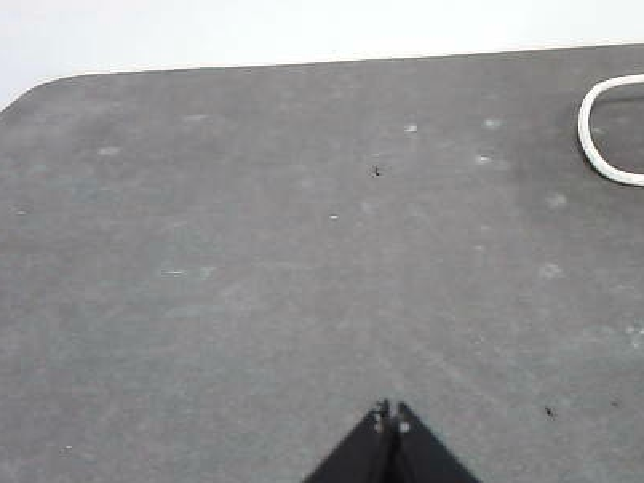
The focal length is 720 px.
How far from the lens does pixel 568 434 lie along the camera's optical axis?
282mm

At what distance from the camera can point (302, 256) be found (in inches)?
16.76

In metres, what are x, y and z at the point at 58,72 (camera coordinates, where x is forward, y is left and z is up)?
(0.787, 0.268, 0.172)

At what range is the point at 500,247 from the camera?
412mm

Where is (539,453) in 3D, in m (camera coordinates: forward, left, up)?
(0.275, -0.085, -0.083)

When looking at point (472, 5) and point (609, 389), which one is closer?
point (609, 389)

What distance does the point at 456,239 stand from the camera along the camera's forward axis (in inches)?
16.77

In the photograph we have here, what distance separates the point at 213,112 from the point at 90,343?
33.2 centimetres

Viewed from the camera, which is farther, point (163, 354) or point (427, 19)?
point (427, 19)

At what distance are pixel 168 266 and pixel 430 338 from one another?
16.8 centimetres

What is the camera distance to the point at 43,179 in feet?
1.835

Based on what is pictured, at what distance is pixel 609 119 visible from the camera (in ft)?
1.843

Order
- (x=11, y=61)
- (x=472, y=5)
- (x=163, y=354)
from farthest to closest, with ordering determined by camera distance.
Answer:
(x=11, y=61) > (x=472, y=5) > (x=163, y=354)

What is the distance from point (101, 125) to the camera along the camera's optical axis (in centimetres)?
65.3

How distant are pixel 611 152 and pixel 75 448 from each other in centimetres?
39.7

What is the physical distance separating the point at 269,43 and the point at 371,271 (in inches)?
16.83

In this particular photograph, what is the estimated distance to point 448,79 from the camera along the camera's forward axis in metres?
0.686

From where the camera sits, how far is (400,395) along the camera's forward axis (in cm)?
31.3

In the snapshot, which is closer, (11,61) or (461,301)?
(461,301)

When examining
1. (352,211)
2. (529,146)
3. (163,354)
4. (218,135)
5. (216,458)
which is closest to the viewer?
(216,458)

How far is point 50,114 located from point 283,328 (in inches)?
16.78

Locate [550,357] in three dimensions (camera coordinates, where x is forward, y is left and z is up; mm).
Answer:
(324, -105, -53)

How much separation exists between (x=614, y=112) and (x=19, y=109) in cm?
53.3
